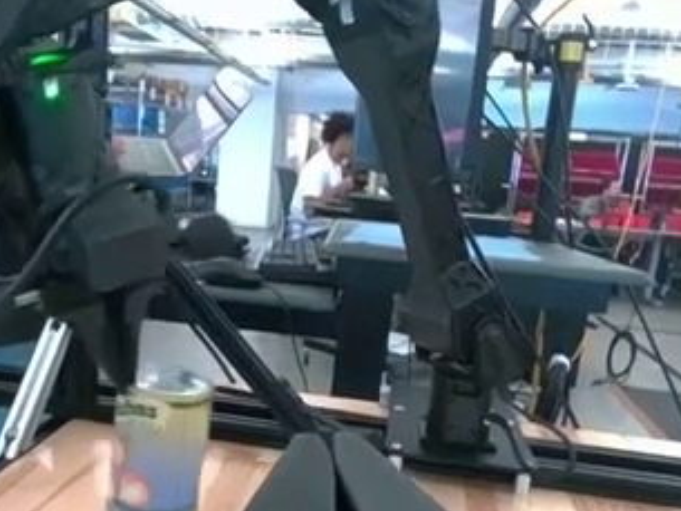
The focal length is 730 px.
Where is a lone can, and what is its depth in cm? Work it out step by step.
Pixel: (159, 451)
Edges: (119, 444), (204, 450)
Size in the image = sqrt((204 - 119)**2 + (450 - 444)**2) = 85 px
Real size ~ 5.9 cm
Depth = focal length * real size / size in the image = 730 * 5.9 / 85 = 50.7 cm
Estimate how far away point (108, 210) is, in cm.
42.6
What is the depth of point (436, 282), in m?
0.594
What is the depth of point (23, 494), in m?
0.561
